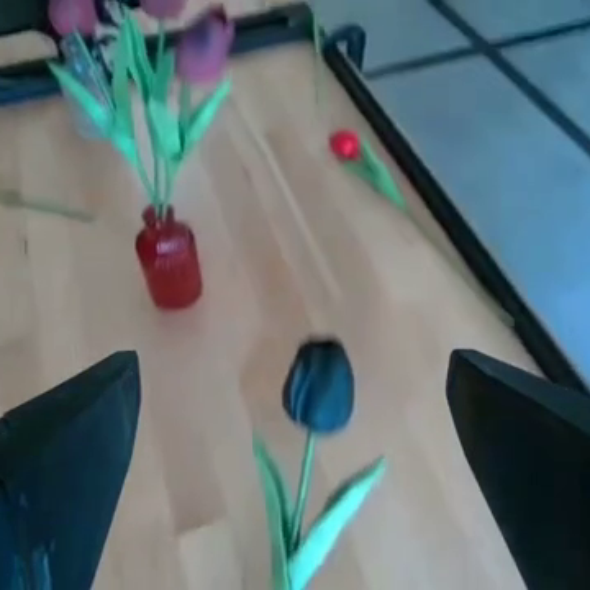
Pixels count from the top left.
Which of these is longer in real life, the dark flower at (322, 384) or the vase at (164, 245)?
vase

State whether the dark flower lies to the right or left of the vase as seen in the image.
right

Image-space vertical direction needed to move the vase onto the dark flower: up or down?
down

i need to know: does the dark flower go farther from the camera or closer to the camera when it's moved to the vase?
farther

